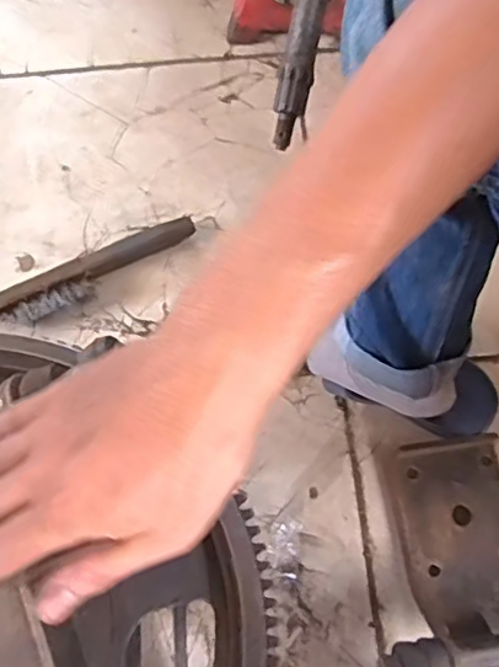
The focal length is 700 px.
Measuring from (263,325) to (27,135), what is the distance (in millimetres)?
658

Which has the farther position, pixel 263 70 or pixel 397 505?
pixel 263 70

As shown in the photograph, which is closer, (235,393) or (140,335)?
(235,393)

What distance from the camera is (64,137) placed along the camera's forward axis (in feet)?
2.659

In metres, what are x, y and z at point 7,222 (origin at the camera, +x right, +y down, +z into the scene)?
(-0.270, -0.124, 0.775)

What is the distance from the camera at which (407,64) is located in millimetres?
248

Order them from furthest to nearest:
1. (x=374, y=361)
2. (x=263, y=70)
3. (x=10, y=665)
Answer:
(x=263, y=70) > (x=374, y=361) > (x=10, y=665)

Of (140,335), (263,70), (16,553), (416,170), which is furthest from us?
(263,70)

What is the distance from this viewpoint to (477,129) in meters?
0.245

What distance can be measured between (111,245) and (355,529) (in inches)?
15.09

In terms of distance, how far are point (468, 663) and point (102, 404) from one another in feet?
1.558

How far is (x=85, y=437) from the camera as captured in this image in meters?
0.270

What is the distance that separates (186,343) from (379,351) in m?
0.334

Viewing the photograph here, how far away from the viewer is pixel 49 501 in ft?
0.877

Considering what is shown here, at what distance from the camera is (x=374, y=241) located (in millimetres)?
250

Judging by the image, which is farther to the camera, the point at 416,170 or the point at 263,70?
the point at 263,70

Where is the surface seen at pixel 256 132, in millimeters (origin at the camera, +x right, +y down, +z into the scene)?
(8, -233, 810)

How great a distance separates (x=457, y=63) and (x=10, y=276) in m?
0.607

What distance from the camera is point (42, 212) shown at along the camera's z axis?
780 mm

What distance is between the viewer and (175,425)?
259 millimetres

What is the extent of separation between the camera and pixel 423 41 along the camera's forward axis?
24.9cm

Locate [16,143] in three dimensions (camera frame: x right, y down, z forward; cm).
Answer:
(-27.1, -22.1, 80.7)

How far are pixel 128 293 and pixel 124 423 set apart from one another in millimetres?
497
